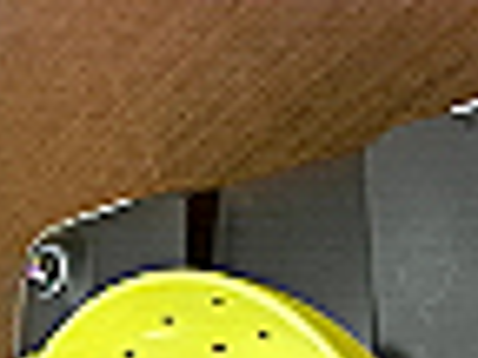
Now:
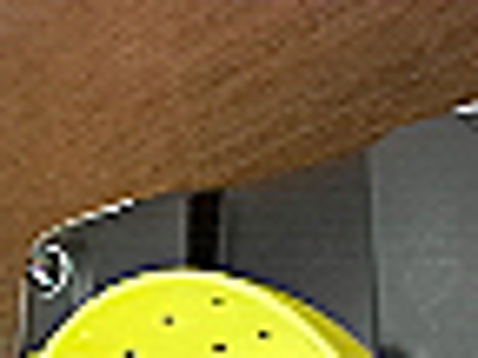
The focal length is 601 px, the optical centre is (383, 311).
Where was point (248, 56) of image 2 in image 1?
[190, 52]
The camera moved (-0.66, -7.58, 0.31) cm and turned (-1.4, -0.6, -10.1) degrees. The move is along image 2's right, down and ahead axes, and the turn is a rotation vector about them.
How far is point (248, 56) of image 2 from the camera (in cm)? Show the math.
In image 1: (190, 52)
Lens distortion: small
With the camera's turn undone = (190, 52) rotated by (1.4, 0.6, 10.1) degrees = (245, 6)
Disparity in y = 6 − 56 = -50 px
Pixels from centre = 6 − 311 = -305 px
Depth = (focal length × move down − pixels from centre × move ahead) / disparity = (601 × (-7.58) − (-305) × 0.31) / (-50) = (-4555.58 − (-94.55)) / (-50) = -4461.03 / (-50) = 89.2 cm
